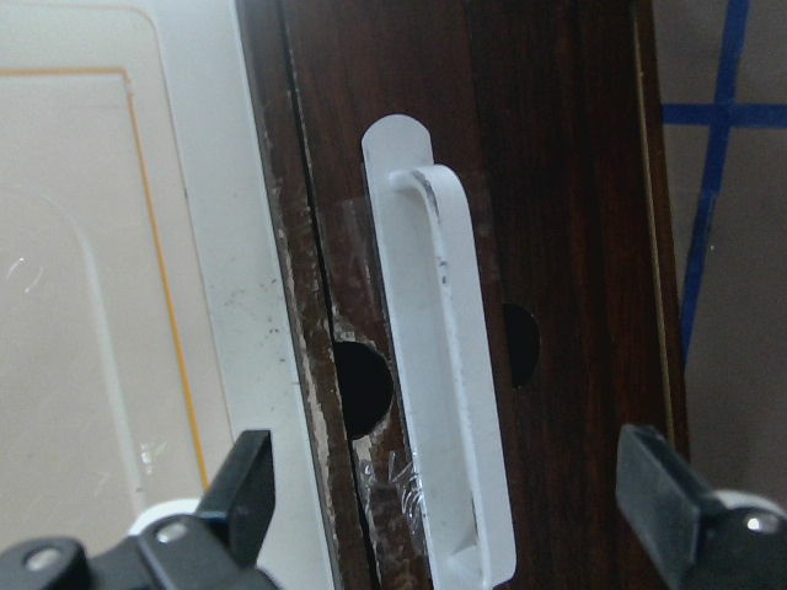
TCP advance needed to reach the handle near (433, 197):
5 centimeters.
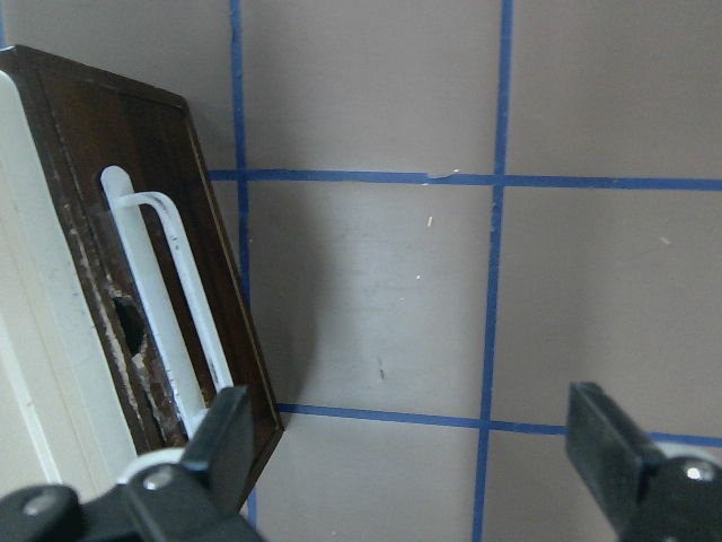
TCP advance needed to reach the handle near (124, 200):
19 centimeters.
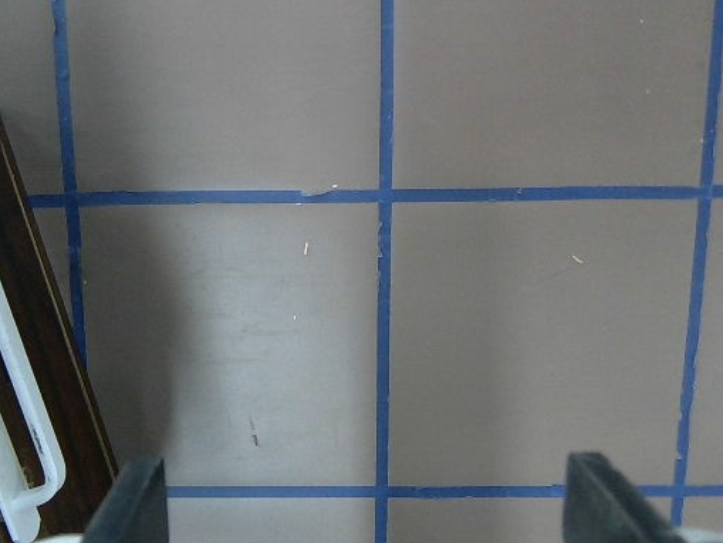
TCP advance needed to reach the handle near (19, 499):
18 centimeters.
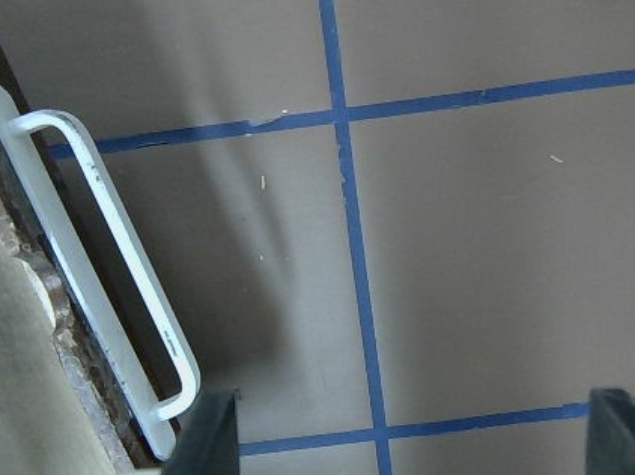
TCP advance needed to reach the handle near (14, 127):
18 centimeters.
